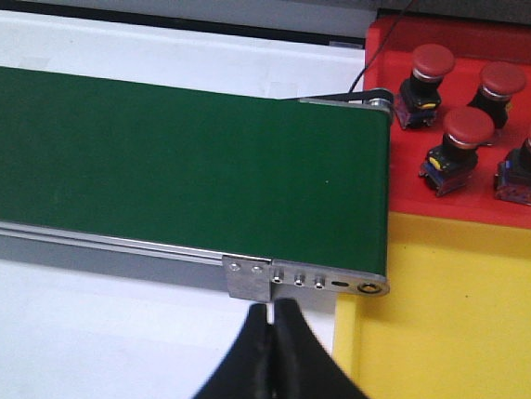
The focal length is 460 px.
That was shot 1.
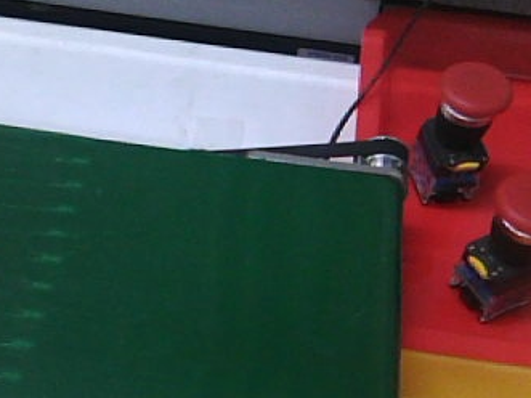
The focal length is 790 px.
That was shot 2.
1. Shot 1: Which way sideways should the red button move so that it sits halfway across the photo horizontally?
left
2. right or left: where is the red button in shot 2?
right
